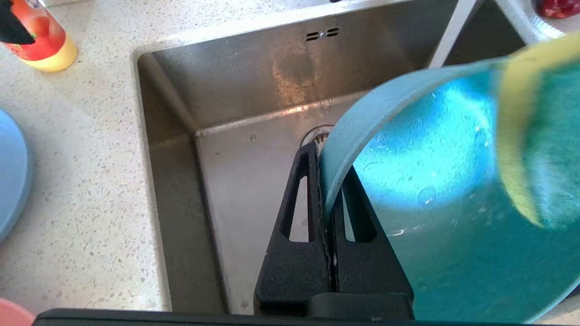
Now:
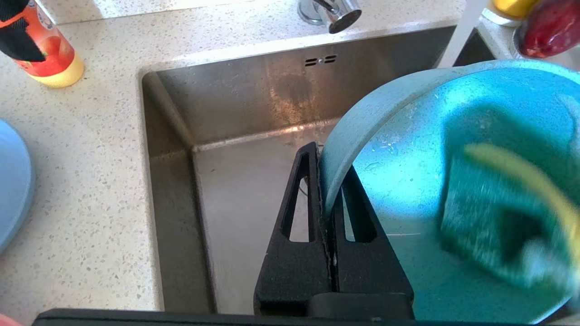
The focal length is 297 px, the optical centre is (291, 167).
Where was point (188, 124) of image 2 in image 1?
[189, 107]
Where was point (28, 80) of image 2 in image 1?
[22, 65]
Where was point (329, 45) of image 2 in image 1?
[330, 16]
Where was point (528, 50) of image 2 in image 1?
[547, 11]
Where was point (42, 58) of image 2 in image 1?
[32, 40]
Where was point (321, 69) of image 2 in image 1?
[323, 44]
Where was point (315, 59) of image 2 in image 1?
[317, 33]
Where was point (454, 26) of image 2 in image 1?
out of view
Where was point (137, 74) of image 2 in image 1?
[131, 56]
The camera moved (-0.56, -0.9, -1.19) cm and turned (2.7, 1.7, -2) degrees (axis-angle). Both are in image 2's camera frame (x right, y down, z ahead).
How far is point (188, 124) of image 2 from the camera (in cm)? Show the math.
In image 1: (189, 107)
Lens distortion: small
Corrected for the turn = (189, 107) rotated by (-2.7, -1.7, 2) degrees = (182, 117)
Disparity in y = 117 - 124 = -7 px, too small to triangulate
Depth ≈ 49.0 cm
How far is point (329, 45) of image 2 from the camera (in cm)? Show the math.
In image 1: (330, 16)
Lens distortion: small
Corrected for the turn = (330, 16) rotated by (-2.7, -1.7, 2) degrees = (325, 35)
Disparity in y = 35 - 45 = -10 px
Pixels from centre = 35 - 167 = -132 px
Depth = (focal length * move down - pixels from centre * move ahead) / disparity = (297 * (-0.9) - (-132) * (-1.19)) / (-10) = (-267.3 - 157.08) / (-10) = -424.38 / (-10) = 42.4 cm
